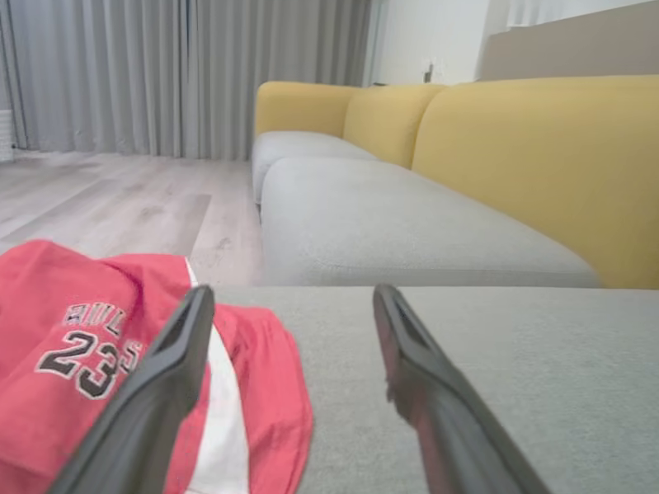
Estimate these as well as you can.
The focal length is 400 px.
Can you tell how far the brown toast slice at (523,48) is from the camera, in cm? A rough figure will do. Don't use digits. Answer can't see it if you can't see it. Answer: can't see it
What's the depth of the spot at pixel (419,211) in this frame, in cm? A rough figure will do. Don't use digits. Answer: eighty-five centimetres
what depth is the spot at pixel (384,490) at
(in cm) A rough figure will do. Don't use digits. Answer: twenty-one centimetres
